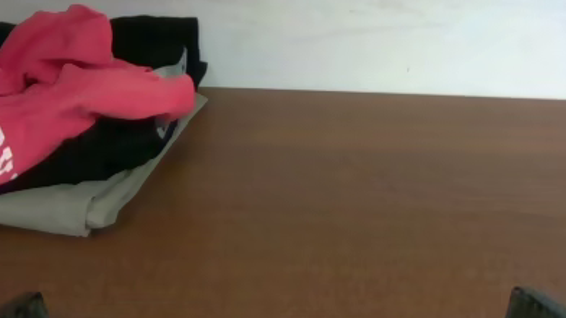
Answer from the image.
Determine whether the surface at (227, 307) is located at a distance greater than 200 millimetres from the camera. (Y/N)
Y

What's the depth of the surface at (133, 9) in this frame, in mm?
593 millimetres

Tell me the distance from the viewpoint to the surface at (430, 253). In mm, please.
367 millimetres

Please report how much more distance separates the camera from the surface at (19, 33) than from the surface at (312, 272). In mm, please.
114 millimetres

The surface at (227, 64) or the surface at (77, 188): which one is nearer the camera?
the surface at (77, 188)

